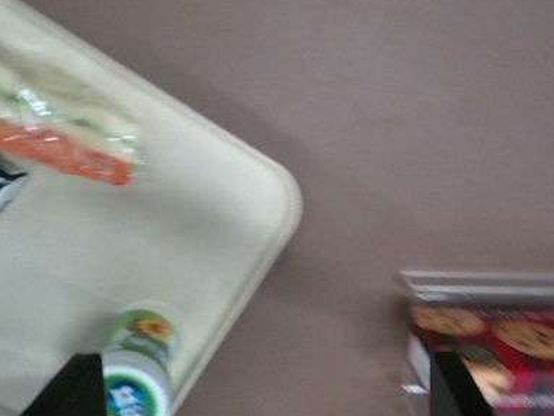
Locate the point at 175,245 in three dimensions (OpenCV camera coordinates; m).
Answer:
(-0.070, 0.025, 0.395)

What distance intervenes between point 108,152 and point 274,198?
11.4 cm

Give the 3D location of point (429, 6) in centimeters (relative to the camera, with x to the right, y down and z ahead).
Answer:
(10.6, -14.0, 37.4)

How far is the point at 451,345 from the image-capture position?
0.341 metres

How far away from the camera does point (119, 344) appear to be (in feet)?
1.198

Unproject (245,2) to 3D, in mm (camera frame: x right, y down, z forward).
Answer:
(-21, -138, 366)

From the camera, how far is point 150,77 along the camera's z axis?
14.69 inches

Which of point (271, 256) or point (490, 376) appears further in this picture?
point (271, 256)

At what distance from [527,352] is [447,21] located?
0.732 feet

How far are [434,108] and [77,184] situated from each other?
0.251 metres

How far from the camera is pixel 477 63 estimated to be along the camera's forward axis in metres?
0.384

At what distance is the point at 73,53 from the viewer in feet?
1.198

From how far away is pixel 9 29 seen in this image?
360 mm

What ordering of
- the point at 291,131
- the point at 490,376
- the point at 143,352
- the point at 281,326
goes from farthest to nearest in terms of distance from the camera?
1. the point at 281,326
2. the point at 291,131
3. the point at 143,352
4. the point at 490,376

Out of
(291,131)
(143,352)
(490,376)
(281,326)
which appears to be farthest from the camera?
(281,326)

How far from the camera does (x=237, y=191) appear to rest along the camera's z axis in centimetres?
39.0

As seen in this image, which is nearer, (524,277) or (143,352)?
(143,352)

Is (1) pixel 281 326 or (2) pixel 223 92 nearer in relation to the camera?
(2) pixel 223 92

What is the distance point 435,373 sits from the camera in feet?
0.424

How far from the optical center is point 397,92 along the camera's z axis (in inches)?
15.16

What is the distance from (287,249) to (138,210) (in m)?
0.106

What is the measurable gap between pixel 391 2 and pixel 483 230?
17.9cm

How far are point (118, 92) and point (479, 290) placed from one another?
293mm
